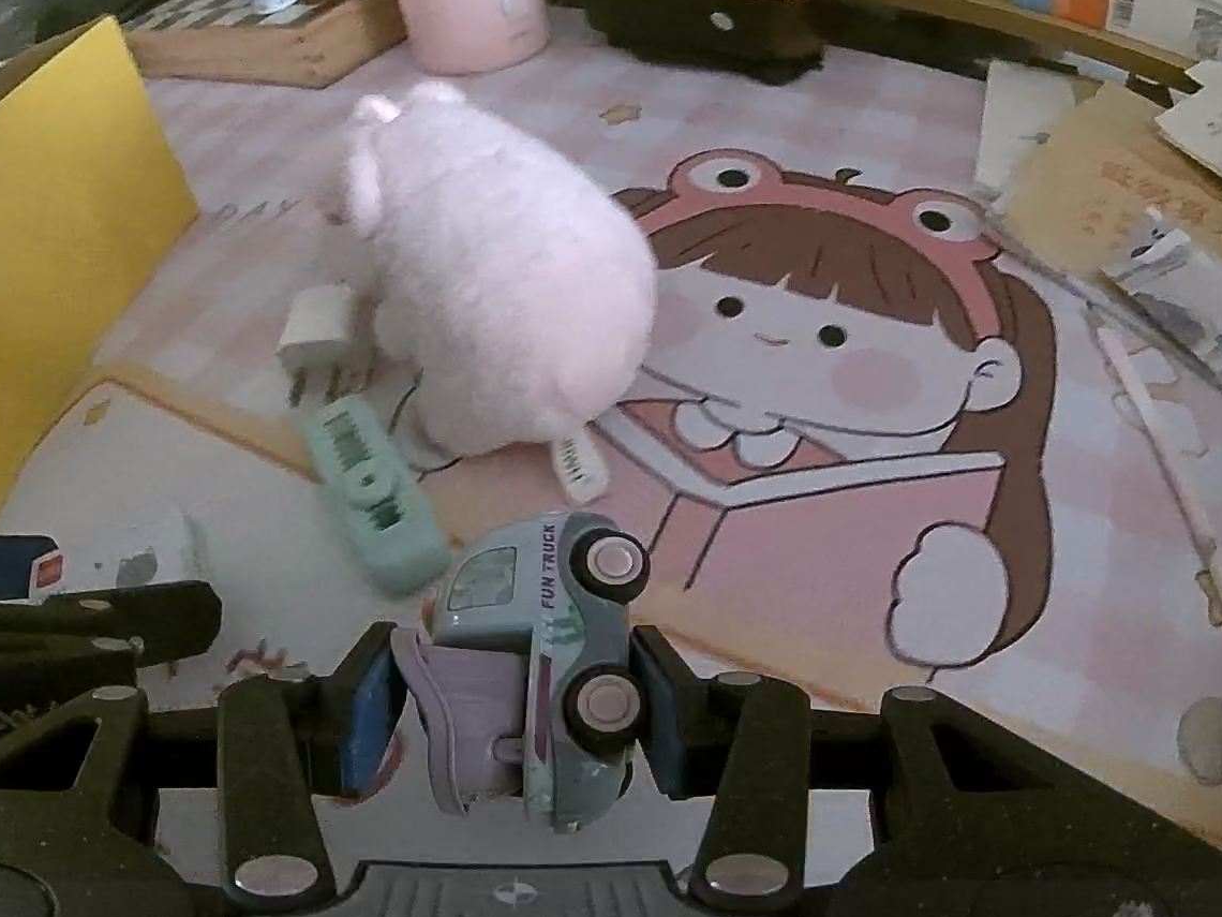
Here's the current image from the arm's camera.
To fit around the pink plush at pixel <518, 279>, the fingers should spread 7.1 cm.
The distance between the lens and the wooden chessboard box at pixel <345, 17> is 44.1 cm.
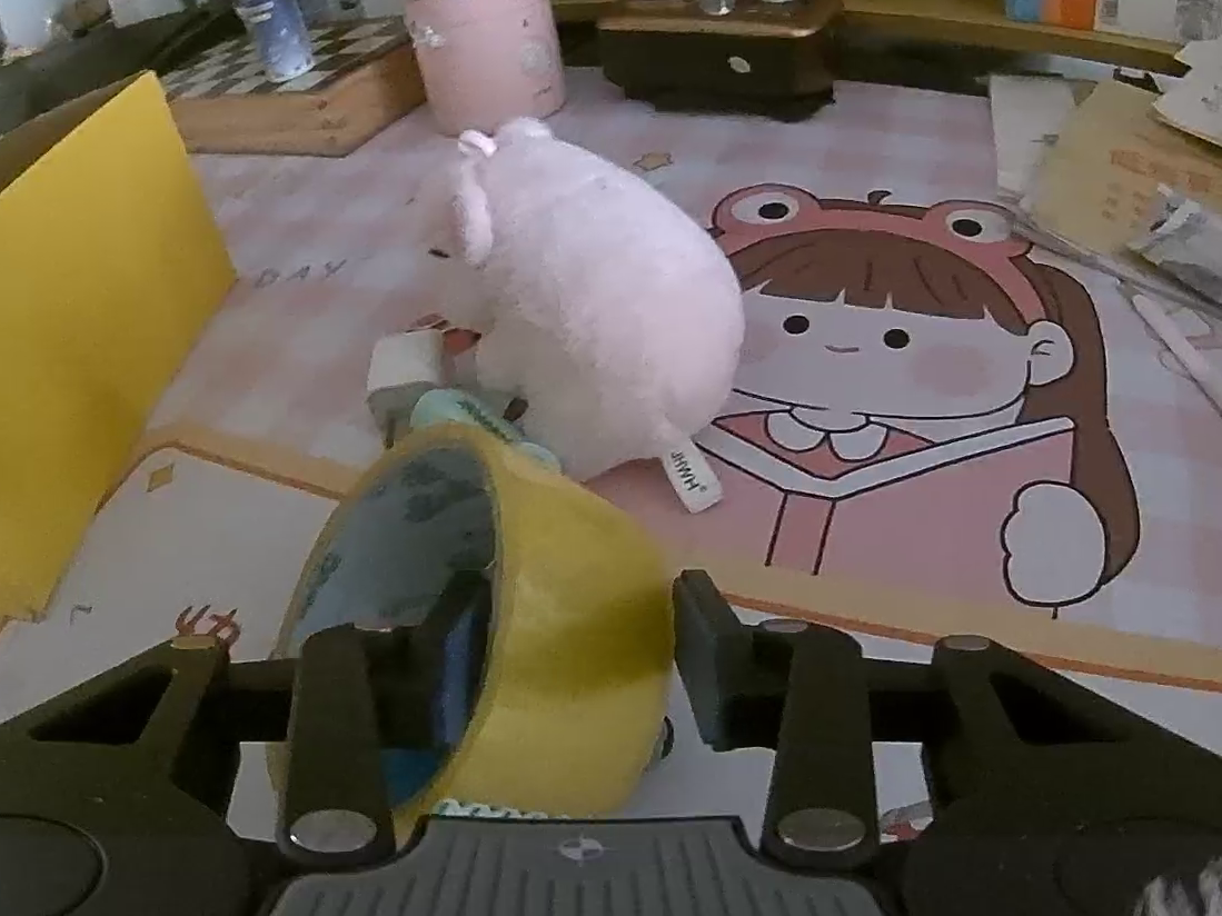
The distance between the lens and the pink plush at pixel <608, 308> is 21.5 cm.
